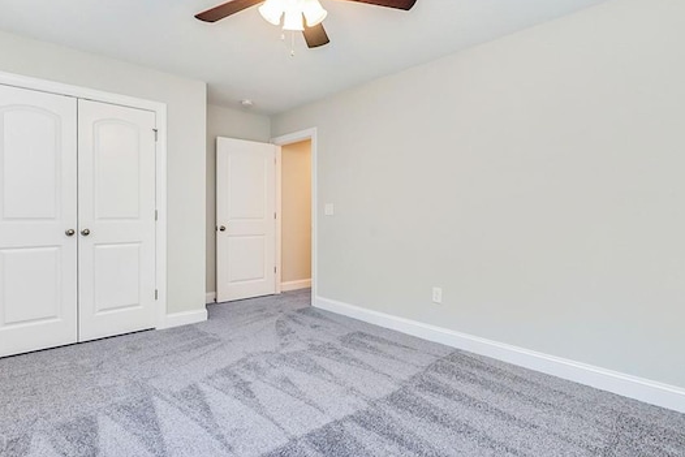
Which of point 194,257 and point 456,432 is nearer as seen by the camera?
point 456,432

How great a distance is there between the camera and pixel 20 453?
1.54m

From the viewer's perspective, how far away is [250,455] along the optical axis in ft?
5.21

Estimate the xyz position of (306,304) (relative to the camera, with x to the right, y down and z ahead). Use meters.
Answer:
(-0.44, 0.90, 4.24)

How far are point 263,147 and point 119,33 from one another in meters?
2.21

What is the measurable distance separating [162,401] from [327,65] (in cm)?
282

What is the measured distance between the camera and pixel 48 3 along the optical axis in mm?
2080

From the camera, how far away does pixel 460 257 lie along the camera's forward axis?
9.61ft

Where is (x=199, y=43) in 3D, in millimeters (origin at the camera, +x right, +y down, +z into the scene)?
(-1114, -1441, 2636)

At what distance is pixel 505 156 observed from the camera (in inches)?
104

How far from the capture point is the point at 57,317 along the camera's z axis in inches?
108

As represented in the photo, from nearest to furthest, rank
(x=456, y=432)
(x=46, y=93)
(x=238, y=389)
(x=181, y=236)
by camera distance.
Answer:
(x=456, y=432) → (x=238, y=389) → (x=46, y=93) → (x=181, y=236)

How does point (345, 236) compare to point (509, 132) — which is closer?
point (509, 132)

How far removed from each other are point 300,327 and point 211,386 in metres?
1.23

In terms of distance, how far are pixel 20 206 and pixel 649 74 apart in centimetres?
430

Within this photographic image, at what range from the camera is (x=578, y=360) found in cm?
240

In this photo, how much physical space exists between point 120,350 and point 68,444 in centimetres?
121

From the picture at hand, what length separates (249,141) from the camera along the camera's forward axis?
4478 millimetres

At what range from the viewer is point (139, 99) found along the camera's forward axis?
10.1ft

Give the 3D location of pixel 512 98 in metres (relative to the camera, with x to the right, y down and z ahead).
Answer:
(1.23, -0.95, 2.60)

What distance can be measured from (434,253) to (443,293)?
34 centimetres

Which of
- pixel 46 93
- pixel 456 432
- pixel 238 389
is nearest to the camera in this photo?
pixel 456 432

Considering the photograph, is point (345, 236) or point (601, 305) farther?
point (345, 236)
